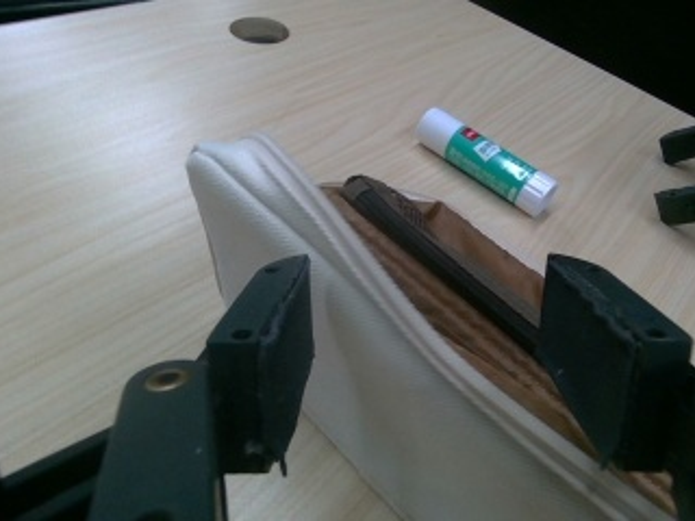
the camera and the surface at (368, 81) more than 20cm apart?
Yes

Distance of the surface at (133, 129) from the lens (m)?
0.305m, roughly.

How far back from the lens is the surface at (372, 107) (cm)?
Its depth is about 35.0cm.

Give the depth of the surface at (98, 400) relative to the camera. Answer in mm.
The camera is 194mm from the surface at (98, 400).

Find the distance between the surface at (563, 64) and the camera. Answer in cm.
Depth: 44.0cm.

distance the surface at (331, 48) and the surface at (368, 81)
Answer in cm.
I get 5.5cm.

